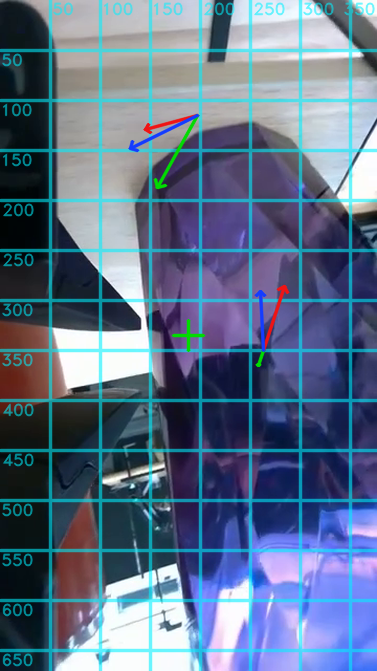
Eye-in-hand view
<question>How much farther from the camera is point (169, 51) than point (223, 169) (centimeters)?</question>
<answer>about 10.4 cm</answer>
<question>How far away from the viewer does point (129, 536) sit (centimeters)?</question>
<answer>about 172.6 cm</answer>
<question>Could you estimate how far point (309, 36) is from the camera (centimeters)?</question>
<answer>about 21.0 cm</answer>
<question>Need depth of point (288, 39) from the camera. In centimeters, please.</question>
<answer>about 20.8 cm</answer>
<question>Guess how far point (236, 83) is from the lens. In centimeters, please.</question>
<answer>about 9.1 cm</answer>
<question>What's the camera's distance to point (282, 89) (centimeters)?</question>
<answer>about 9.5 cm</answer>
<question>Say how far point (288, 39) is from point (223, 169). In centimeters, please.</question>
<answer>about 18.5 cm</answer>
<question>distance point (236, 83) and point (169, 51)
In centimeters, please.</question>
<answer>about 14.8 cm</answer>
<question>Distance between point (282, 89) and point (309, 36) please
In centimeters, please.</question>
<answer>about 17.2 cm</answer>
